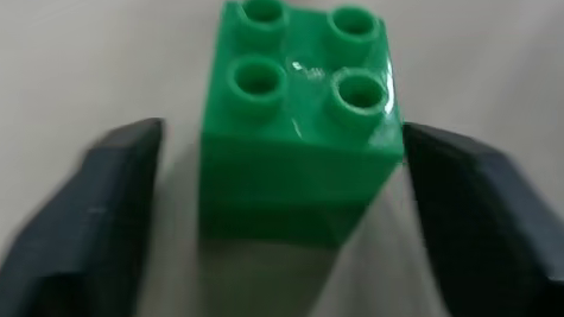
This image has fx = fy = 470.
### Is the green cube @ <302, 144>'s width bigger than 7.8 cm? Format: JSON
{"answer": false}

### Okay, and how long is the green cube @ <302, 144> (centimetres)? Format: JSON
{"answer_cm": 5}

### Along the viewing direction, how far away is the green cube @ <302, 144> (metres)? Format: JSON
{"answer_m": 0.07}

